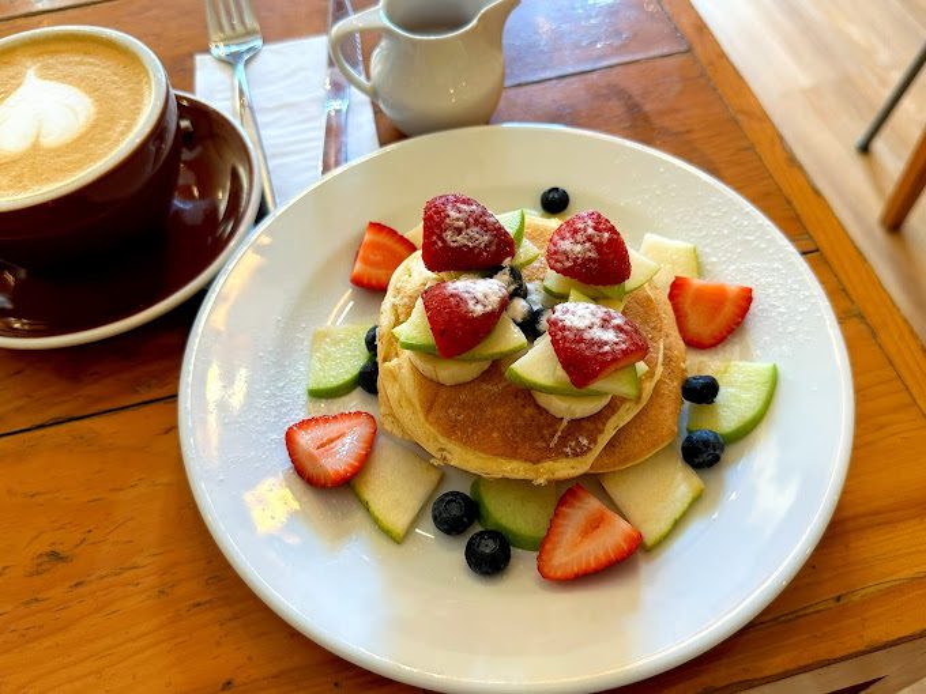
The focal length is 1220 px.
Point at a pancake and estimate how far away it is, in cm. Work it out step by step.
Position in the image: (509, 408)
Endpoints: (379, 387), (676, 408)
Size in the image = sqrt((676 - 379)^2 + (408 - 387)^2) = 298 px
Real size ≈ 11.7 cm
Distance = focal length * real size / size in the image = 1220 * 11.7 / 298 = 47.9 cm
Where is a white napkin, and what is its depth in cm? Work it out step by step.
Position in the image: (289, 108)
Endpoints: (199, 53), (354, 158)
Size in the image = sqrt((354 - 199)^2 + (158 - 53)^2) = 187 px
Real size ≈ 9.7 cm
Distance = focal length * real size / size in the image = 1220 * 9.7 / 187 = 63.3 cm
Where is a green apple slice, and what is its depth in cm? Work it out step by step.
Position in the image: (478, 353)
Endpoints: (392, 331), (526, 344)
Size in the image = sqrt((526 - 392)^2 + (344 - 331)^2) = 135 px
Real size ≈ 5.2 cm
Distance = focal length * real size / size in the image = 1220 * 5.2 / 135 = 47.0 cm
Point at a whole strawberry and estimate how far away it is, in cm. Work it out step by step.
Position in the image: (593, 340)
Endpoints: (548, 331), (647, 351)
Size in the image = sqrt((647 - 548)^2 + (351 - 331)^2) = 101 px
Real size ≈ 3.8 cm
Distance = focal length * real size / size in the image = 1220 * 3.8 / 101 = 45.9 cm
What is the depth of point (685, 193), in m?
0.55
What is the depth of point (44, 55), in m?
0.54
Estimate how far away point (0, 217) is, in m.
0.48
